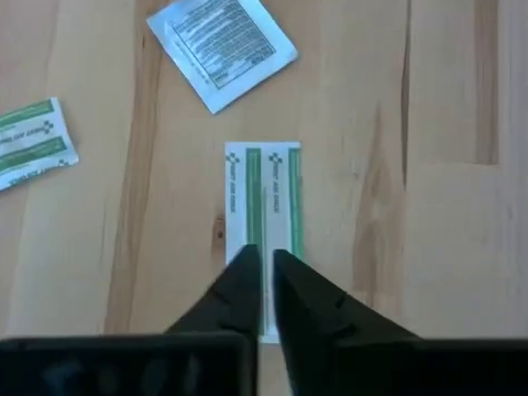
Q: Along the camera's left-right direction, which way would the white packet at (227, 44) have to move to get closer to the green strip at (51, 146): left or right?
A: left
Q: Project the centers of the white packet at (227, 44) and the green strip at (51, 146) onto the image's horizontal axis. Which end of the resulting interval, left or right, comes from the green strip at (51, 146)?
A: left
